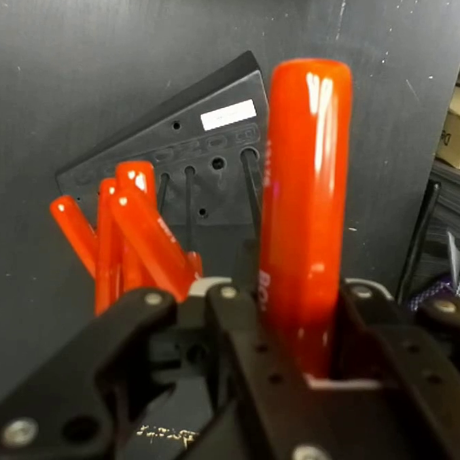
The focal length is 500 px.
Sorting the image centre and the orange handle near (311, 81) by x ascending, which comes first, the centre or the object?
the centre
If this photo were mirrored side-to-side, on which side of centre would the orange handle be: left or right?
left
